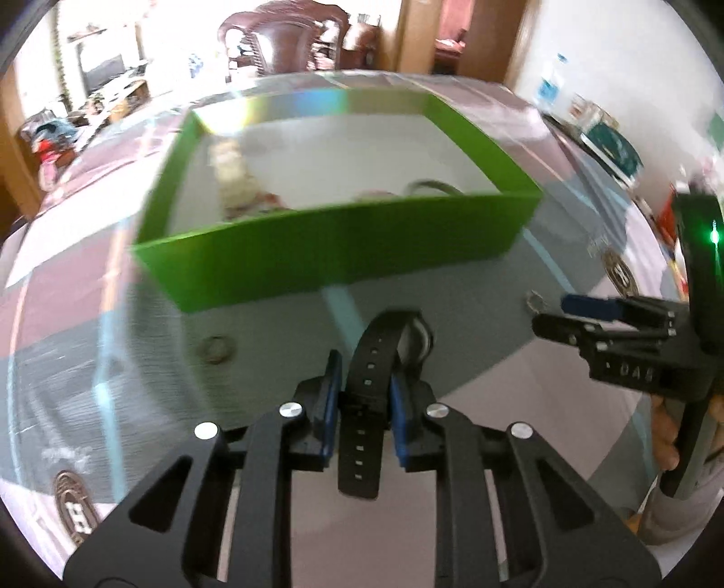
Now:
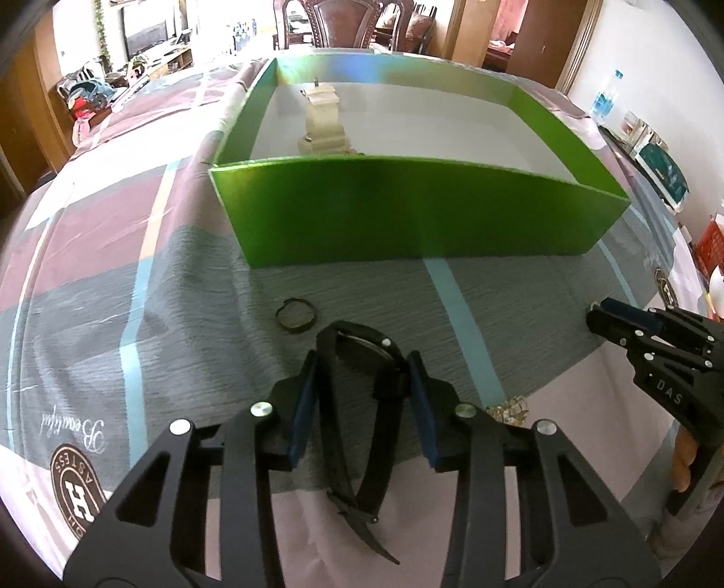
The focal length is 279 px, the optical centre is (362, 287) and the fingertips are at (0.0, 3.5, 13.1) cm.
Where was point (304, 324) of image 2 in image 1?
[221, 357]
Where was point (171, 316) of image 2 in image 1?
[127, 359]
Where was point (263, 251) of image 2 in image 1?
[191, 300]
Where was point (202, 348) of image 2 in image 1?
[151, 382]
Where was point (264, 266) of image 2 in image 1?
[194, 311]
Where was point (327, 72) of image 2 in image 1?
[246, 117]
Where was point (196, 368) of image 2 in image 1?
[148, 397]
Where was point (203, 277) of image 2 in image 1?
[148, 325]
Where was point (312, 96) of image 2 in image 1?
[219, 154]
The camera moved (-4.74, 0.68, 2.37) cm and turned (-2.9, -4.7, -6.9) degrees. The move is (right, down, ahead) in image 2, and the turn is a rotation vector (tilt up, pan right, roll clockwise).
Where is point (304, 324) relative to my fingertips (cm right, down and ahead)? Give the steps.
Match in image 1: (221, 357)
Lens distortion: too large to triangulate
Depth: about 13.6 cm
Right of the camera = (x - centre x) * depth / focal length = (304 - 362) * 13.6 / 279 = -2.8 cm
Down from the camera = (y - centre y) * depth / focal length = (324 - 287) * 13.6 / 279 = 1.8 cm
Offset = (right, down, depth) - fingertips = (-2.8, 1.8, 13.6) - (0.0, 3.5, 13.1) = (-2.8, -1.7, 0.5) cm
Is that point where the fingertips would close? maybe
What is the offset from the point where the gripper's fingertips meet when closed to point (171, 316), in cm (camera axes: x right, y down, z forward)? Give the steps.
Match in image 1: (127, 359)
Lens distortion: too large to triangulate
Depth: about 12.1 cm
Right of the camera: about -10.0 cm
Down from the camera: about 1.5 cm
Offset = (right, down, depth) - fingertips = (-10.0, 1.5, 12.1) - (0.0, 3.5, 13.1) = (-10.0, -2.0, -1.0) cm
Is that point where the fingertips would close? no
